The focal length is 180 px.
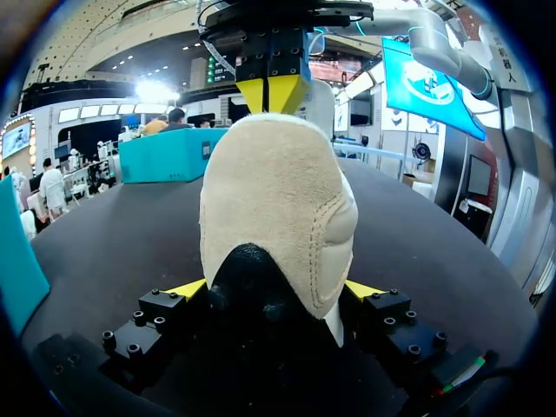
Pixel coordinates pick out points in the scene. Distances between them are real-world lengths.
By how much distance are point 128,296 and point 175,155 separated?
394 millimetres

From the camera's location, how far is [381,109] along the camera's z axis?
149.24 inches

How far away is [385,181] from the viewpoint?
1.698ft

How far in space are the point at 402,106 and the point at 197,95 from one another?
680.5 centimetres

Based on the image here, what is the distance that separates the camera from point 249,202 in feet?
0.181

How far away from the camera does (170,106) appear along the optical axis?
4.993 metres

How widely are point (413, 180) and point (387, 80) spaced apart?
111.0 cm

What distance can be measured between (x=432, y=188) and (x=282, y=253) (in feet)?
6.997

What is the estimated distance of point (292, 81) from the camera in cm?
9.2

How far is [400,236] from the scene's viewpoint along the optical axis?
0.213 m

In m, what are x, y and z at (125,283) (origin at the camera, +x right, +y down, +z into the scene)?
(-0.143, 0.067, 0.121)

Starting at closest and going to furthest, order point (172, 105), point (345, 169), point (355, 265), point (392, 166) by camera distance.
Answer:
point (355, 265)
point (345, 169)
point (392, 166)
point (172, 105)

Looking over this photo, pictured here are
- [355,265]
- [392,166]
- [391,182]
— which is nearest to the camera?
[355,265]

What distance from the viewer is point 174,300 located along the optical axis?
0.217 ft

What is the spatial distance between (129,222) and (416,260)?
40.9cm

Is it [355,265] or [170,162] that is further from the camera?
[170,162]

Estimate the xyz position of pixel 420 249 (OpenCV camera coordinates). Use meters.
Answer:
(0.187, 0.048, 0.182)

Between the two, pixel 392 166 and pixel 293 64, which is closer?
pixel 293 64

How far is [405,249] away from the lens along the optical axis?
0.184 meters

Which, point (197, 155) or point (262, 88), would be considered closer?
point (262, 88)

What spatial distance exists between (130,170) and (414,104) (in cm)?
172.4

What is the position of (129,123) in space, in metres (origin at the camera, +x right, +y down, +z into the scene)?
(-4.874, -2.976, 4.117)

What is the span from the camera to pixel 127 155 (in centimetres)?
41.2
